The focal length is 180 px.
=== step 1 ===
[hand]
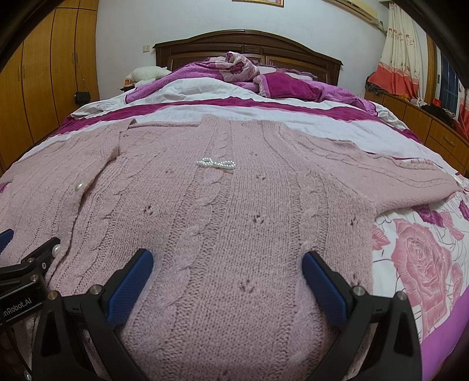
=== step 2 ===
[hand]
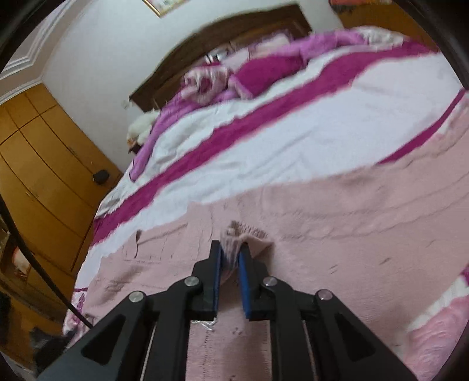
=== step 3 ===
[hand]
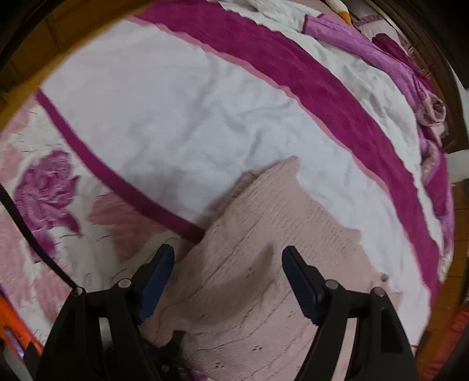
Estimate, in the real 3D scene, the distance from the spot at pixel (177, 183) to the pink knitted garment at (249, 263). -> 9.0cm
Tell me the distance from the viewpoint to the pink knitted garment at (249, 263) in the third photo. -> 13.8cm
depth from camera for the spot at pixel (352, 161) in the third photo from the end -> 18.7cm
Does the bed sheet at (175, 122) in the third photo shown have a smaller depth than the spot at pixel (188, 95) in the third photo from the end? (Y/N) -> Y
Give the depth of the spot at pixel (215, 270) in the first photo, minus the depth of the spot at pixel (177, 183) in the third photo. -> -6.1cm
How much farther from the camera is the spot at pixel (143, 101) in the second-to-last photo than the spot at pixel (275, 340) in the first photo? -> 154.5cm
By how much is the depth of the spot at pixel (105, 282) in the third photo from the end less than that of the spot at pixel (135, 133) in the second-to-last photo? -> 157.5cm
